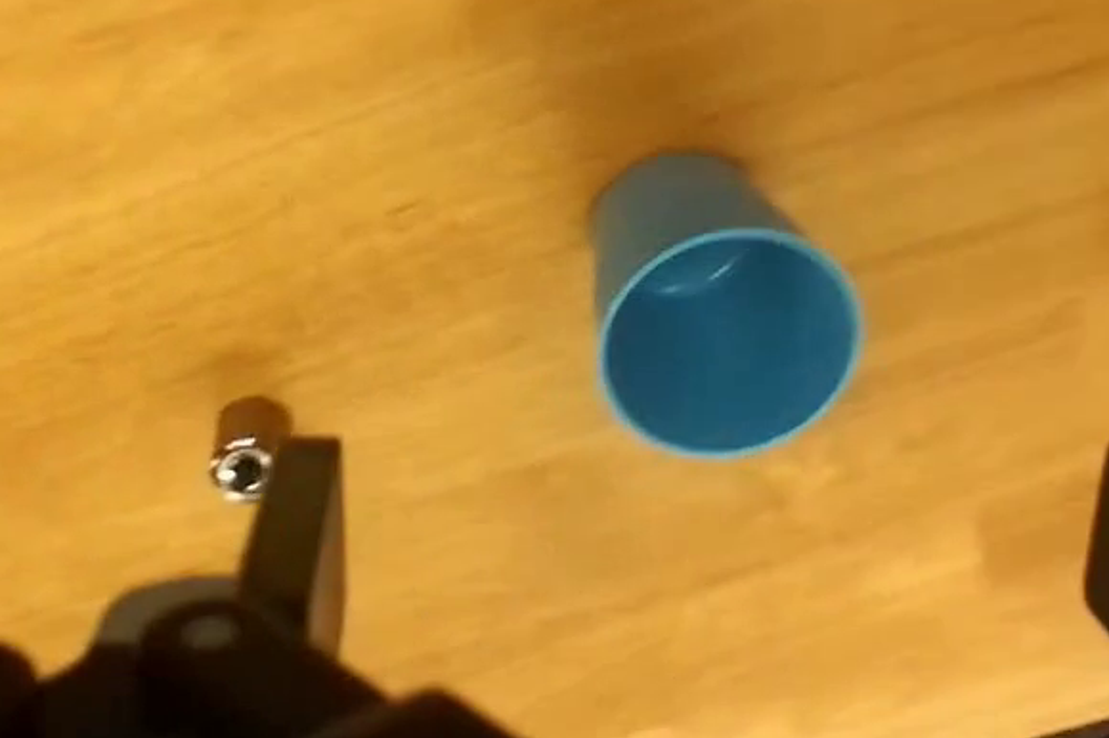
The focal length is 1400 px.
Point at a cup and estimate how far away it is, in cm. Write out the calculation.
Location: (725, 303)
Edges: (721, 158), (734, 456)
Size in the image = √((734 - 721)² + (456 - 158)²) = 298 px
Real size ≈ 9.3 cm
Distance from the camera = focal length × real size / size in the image = 1400 × 9.3 / 298 = 43.7 cm
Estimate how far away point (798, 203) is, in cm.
47.1
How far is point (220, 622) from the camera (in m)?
0.113
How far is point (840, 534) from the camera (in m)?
0.546
